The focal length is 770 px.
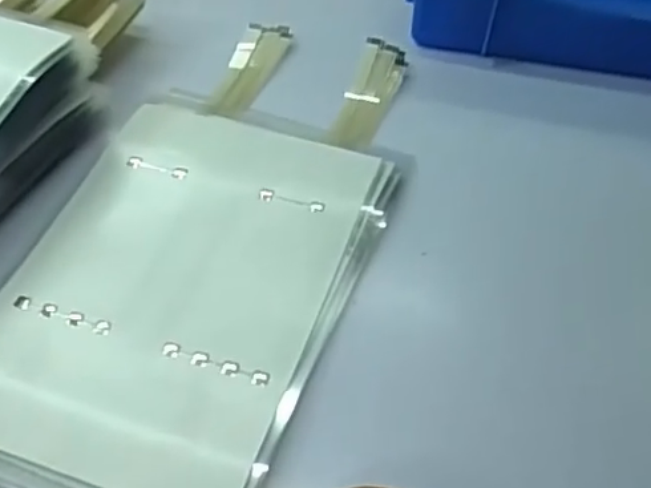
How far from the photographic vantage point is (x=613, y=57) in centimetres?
57.8

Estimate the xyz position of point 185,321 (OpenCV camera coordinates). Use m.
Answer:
(-0.076, 0.042, 0.412)

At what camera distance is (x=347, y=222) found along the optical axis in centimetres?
46.2

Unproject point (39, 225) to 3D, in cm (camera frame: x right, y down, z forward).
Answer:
(-17.3, -1.1, 45.4)

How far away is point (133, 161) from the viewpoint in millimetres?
489

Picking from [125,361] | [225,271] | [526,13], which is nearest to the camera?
[125,361]

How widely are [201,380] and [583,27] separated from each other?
1.214 feet

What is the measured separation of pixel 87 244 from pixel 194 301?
0.078m

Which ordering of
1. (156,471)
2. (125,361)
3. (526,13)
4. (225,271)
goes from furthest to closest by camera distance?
(526,13) > (225,271) > (125,361) > (156,471)

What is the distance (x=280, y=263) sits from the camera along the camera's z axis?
44.6 cm

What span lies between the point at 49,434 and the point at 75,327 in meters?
0.063

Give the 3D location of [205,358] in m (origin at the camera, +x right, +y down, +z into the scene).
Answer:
(-0.062, 0.059, 0.394)

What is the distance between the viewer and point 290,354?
0.397m

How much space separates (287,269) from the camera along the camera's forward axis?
443 mm

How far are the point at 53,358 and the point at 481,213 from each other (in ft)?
1.333

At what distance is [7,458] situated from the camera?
1.149ft

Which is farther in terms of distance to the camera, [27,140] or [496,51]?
[496,51]

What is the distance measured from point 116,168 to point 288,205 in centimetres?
11.6

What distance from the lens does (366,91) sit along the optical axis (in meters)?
0.560

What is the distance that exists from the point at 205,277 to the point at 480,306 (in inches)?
12.27

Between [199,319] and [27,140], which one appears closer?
[199,319]

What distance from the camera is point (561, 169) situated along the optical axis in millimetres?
624
